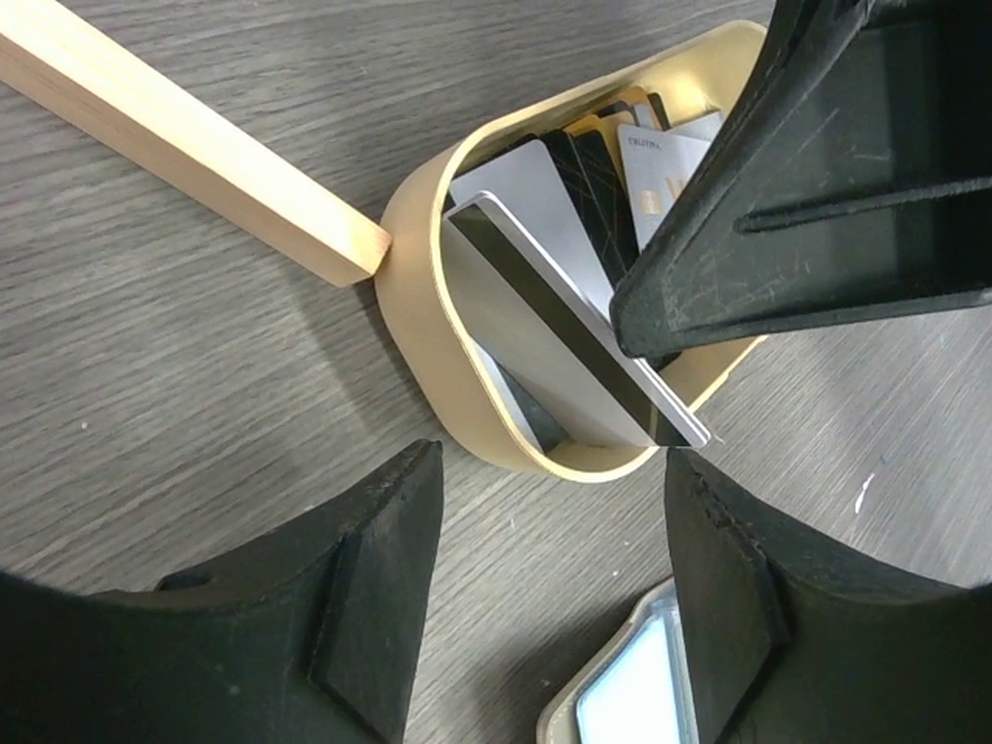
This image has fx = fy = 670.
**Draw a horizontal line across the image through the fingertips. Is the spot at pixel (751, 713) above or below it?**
below

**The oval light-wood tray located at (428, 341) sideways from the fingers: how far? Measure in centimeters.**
3.1 cm to the left

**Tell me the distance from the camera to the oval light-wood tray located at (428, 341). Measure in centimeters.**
17.0 cm

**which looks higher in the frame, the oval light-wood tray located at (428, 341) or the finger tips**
the oval light-wood tray located at (428, 341)

